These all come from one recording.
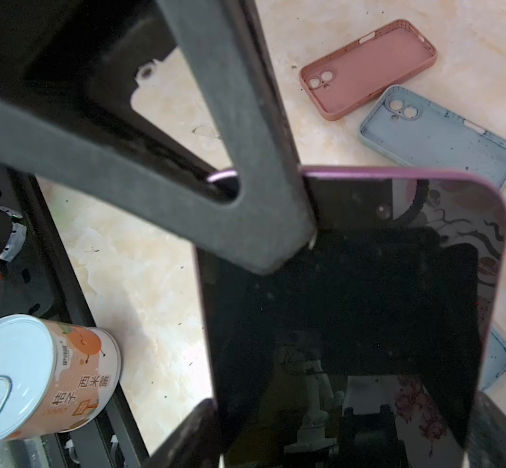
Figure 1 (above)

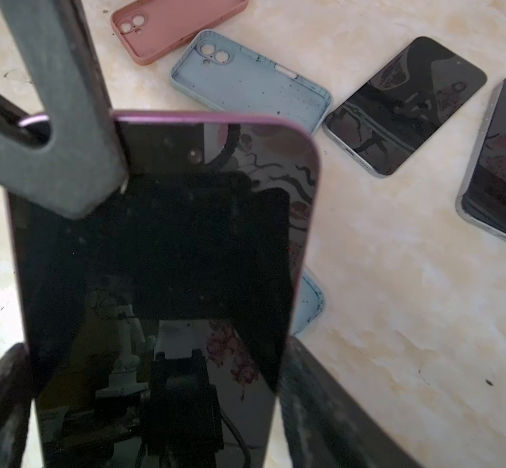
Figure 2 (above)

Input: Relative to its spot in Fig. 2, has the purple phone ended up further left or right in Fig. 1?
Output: right
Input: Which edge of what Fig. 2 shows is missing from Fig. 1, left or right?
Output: right
